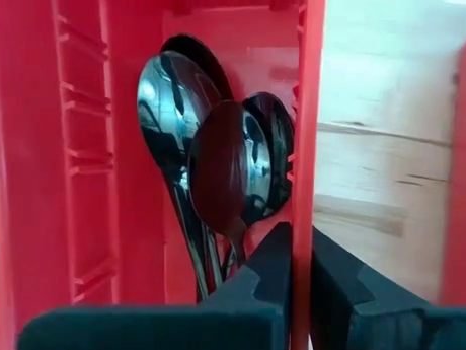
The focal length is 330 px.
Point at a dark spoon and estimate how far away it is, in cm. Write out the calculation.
Location: (229, 165)
Edges: (229, 101), (229, 239)
Apparent size = 239 - 101 = 138 px
True size ≈ 6.1 cm
Depth = focal length * true size / apparent size = 330 * 6.1 / 138 = 14.6 cm
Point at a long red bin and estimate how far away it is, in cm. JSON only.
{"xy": [89, 247], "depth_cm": 13.2}
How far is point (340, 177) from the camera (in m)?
0.205
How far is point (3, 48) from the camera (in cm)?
9.6
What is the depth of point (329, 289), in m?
0.069
